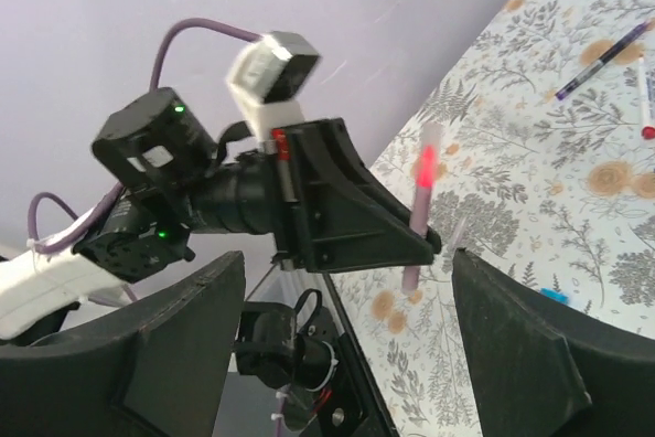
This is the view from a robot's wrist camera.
* **lateral correction for the small red cap @ (651, 132):** right
* **approach-axis distance from fingertips to the small red cap @ (651, 132) (meters):** 0.231
